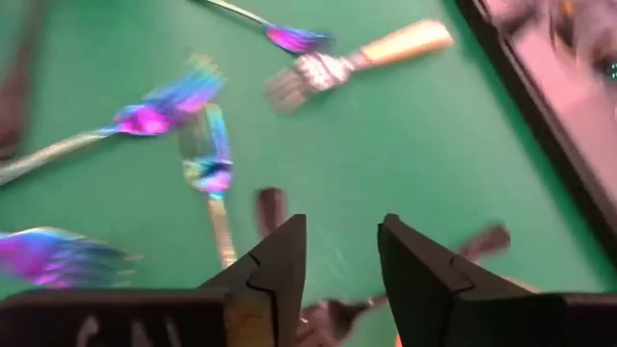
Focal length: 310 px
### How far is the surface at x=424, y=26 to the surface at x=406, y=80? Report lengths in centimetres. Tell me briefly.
approx 7.2 cm

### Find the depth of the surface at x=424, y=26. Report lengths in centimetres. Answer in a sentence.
Its depth is about 30.9 cm.

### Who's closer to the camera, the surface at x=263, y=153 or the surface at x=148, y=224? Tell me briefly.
Closer: the surface at x=148, y=224

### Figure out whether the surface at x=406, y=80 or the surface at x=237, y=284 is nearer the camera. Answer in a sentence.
It's the surface at x=237, y=284.

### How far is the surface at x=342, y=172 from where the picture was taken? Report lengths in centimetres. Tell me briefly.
Estimated at 22.5 cm.

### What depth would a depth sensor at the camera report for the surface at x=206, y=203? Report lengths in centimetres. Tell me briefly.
Close to 19.0 cm.

